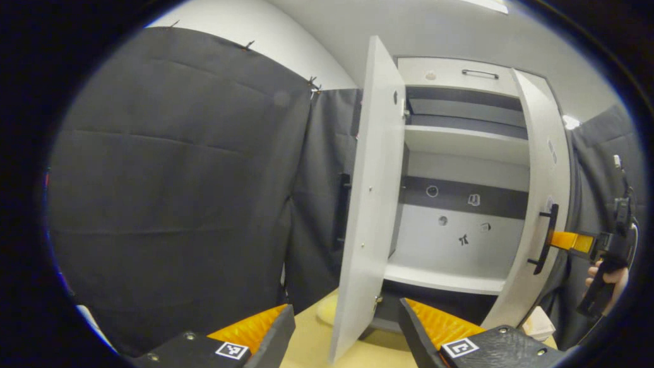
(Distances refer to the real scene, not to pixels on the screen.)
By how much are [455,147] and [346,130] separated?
27.73 inches

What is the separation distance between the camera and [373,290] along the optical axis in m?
0.41

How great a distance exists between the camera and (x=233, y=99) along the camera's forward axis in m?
0.88

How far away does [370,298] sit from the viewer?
15.77 inches

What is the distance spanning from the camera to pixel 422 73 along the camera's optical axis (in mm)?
487

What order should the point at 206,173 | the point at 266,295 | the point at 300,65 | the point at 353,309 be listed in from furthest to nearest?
the point at 300,65 > the point at 266,295 > the point at 206,173 > the point at 353,309

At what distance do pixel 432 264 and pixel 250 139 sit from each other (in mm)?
1033

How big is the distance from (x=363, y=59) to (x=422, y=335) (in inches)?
116.90

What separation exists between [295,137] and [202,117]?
1.908 ft

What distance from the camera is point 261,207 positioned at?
3.309 ft

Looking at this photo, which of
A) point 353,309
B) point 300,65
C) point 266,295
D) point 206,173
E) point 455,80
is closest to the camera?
point 353,309

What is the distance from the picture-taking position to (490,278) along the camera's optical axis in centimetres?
41.2

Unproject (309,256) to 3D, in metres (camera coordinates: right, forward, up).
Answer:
(-0.106, 1.052, -0.455)

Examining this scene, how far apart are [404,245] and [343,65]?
2783 millimetres

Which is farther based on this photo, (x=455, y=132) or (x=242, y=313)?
(x=242, y=313)

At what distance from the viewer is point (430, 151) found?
703 millimetres

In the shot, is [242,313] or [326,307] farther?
[242,313]

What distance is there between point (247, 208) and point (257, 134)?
0.44 m

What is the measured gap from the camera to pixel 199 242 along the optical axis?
741 millimetres

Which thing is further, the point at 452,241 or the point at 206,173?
the point at 206,173

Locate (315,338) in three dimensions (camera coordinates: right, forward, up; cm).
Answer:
(-5.6, 52.2, -62.3)

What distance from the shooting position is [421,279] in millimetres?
455

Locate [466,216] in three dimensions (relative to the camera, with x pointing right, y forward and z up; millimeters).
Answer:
(523, 617, -125)
